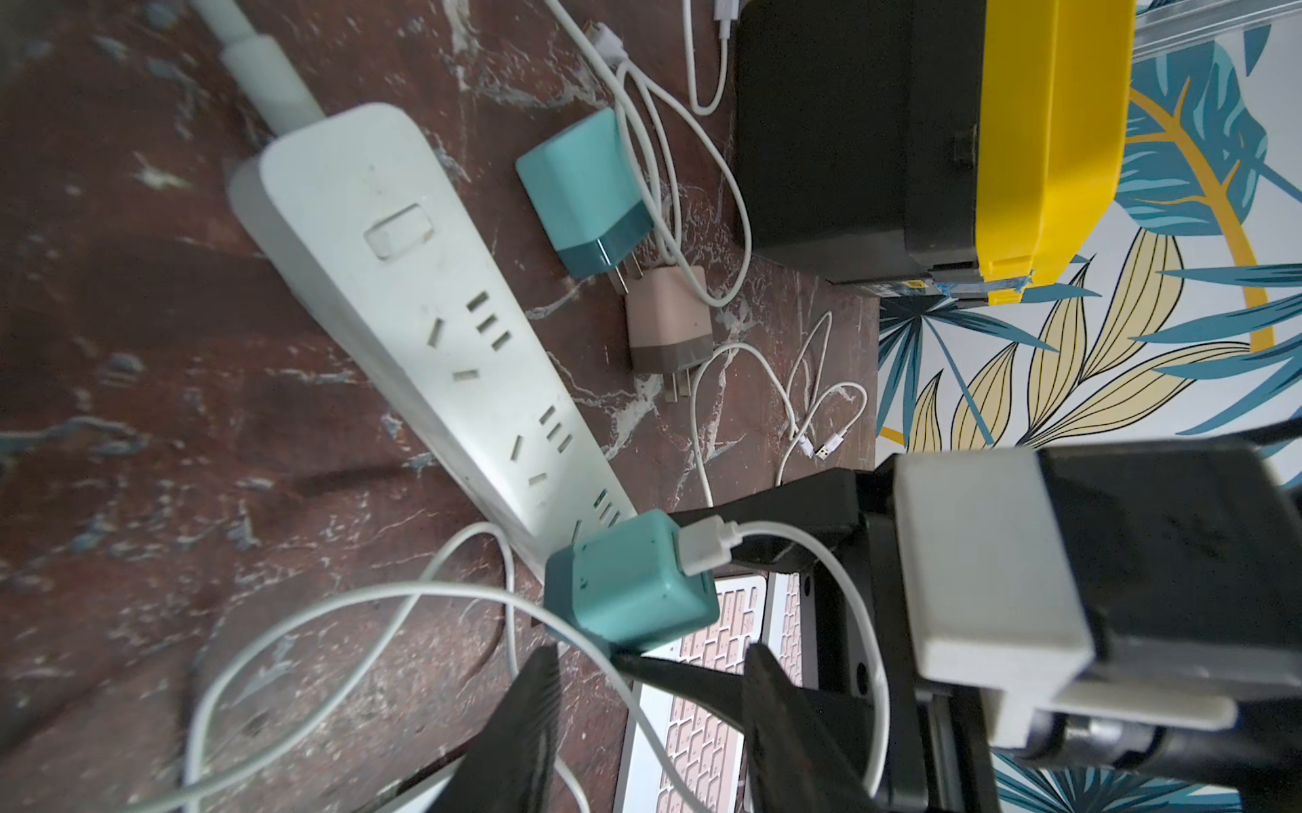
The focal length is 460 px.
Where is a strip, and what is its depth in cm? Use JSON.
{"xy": [394, 282], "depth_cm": 11.3}
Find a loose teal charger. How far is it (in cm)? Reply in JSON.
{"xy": [584, 190], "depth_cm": 16.1}
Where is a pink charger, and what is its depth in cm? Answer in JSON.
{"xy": [669, 325], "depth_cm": 20.6}
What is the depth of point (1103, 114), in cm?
18.9
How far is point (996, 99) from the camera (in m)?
0.199
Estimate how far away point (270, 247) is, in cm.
10.8
